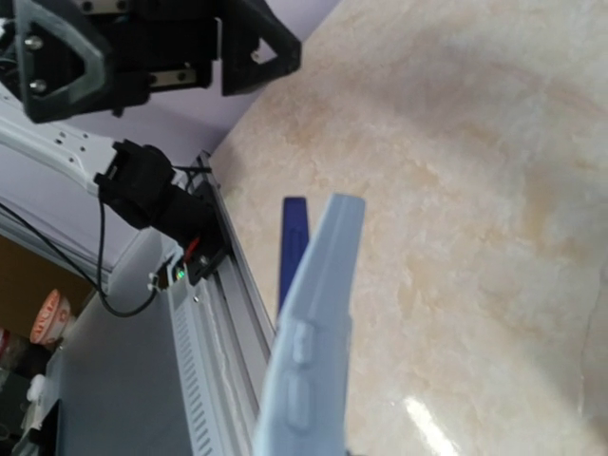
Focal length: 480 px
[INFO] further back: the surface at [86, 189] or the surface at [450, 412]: surface at [86, 189]
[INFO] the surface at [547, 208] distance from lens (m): 0.28
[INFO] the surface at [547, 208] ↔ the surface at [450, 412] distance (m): 0.14
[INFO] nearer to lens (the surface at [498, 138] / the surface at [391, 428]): surface at [391, 428]
